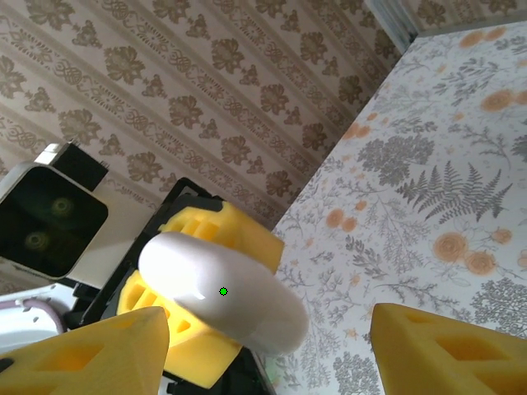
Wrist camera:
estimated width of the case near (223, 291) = 0.8 inches
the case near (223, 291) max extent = 2.2 inches
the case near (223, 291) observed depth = 3.2 inches
